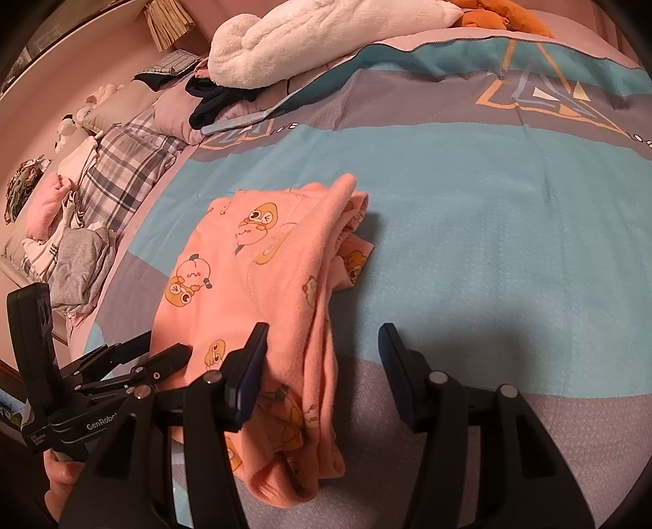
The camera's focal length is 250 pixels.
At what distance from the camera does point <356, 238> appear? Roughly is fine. 6 in
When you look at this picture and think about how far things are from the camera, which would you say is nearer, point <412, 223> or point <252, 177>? point <412, 223>
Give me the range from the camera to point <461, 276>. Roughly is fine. 5 in
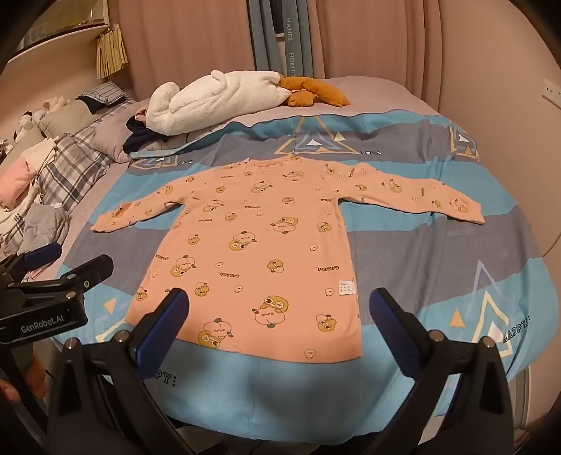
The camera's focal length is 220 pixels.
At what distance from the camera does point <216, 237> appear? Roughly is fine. 13 in
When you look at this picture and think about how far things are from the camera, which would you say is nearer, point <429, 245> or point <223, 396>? point <223, 396>
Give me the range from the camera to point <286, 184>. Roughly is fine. 16 in
